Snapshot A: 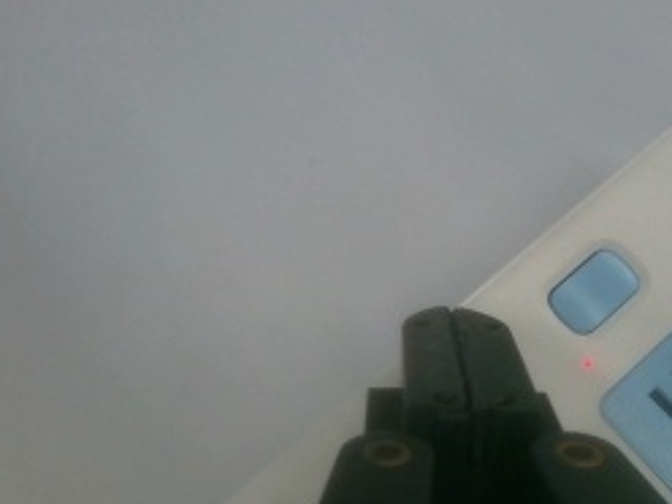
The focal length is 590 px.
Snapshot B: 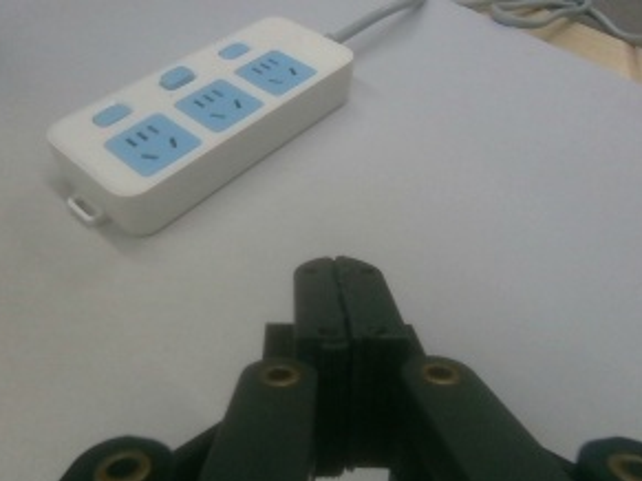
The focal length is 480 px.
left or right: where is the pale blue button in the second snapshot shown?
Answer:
Left.
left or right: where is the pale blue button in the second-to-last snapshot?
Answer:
Right.
